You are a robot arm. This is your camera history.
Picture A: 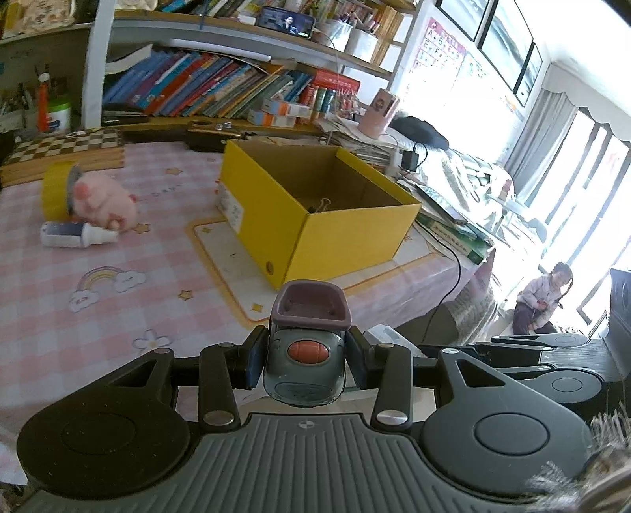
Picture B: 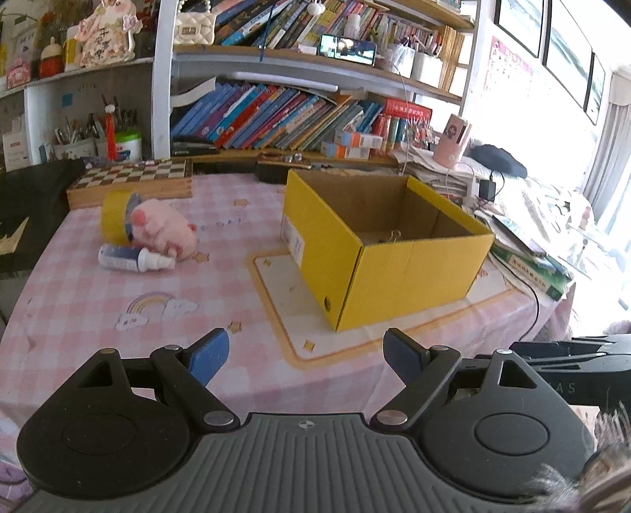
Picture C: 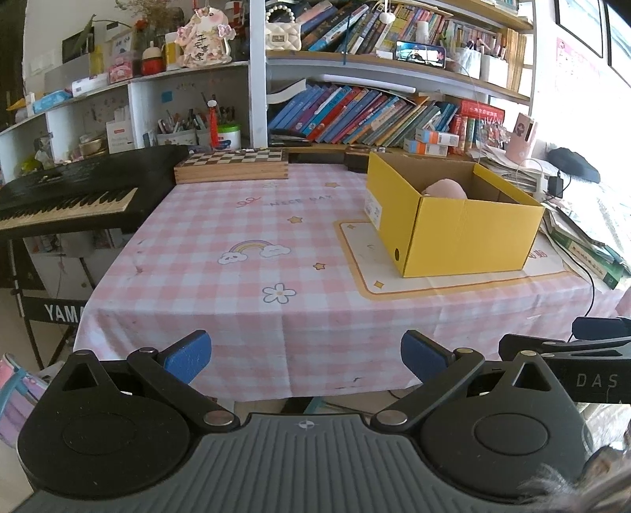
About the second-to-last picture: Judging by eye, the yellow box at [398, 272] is 0.306 m from the camera.
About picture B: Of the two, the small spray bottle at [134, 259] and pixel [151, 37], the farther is pixel [151, 37].
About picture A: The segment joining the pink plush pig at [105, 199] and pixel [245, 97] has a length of 0.611 m.
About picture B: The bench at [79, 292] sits 0.310 m from the camera.
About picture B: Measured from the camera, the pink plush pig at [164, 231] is 0.365 m away.
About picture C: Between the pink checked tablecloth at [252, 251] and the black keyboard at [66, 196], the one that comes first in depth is the pink checked tablecloth.
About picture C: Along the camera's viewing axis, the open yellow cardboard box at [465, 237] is 0.351 m out.
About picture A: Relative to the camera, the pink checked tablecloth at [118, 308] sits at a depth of 0.271 m.
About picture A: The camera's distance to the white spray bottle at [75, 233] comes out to 0.289 m.
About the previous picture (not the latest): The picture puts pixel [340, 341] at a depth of 0.323 m.
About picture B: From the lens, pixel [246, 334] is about 0.312 m away.
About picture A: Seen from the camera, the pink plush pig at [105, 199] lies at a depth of 0.315 m.
